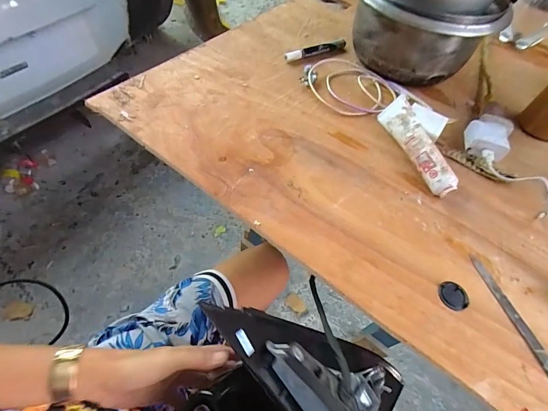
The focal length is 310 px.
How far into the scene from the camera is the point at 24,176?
120.7 cm

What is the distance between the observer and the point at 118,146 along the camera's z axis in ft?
4.34

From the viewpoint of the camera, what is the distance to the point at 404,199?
409mm

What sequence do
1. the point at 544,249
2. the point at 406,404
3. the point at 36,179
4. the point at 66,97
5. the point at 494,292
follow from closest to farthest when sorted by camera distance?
the point at 494,292
the point at 544,249
the point at 406,404
the point at 66,97
the point at 36,179

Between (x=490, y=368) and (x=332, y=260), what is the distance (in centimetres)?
17.9

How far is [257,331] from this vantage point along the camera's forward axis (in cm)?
28.1

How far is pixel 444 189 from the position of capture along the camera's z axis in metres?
0.40

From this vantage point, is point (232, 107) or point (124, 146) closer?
point (232, 107)

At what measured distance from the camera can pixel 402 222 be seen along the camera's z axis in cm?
38.8

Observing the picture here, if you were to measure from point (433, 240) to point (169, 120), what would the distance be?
0.39 metres

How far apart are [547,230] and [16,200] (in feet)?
5.12

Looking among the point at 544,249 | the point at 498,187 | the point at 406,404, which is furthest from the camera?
the point at 406,404

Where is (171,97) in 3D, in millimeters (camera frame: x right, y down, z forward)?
(-155, -164, 472)

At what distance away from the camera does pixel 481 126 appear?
46.1 centimetres

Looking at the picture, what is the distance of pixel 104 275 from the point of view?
105.3 centimetres

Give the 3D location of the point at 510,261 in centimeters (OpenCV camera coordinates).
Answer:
(28.2, 6.7, 37.3)

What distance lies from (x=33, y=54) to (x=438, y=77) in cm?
110.3

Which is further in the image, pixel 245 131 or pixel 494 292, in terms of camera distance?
pixel 245 131

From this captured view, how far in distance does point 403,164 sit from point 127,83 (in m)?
0.43

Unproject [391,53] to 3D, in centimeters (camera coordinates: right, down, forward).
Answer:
(19.0, -24.5, 50.4)

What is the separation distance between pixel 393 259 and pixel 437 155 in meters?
0.16

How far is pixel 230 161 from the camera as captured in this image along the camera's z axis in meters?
0.42

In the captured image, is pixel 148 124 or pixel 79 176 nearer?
pixel 148 124
